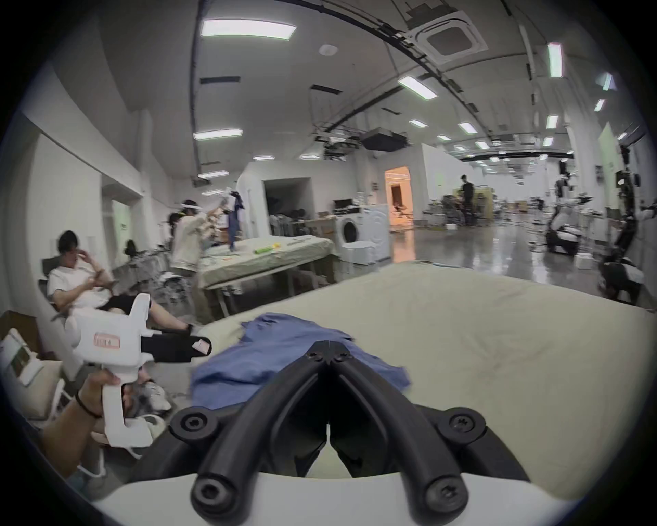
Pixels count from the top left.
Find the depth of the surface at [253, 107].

4.53 m

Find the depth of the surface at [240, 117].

4.77 m

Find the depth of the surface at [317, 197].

7.16 m

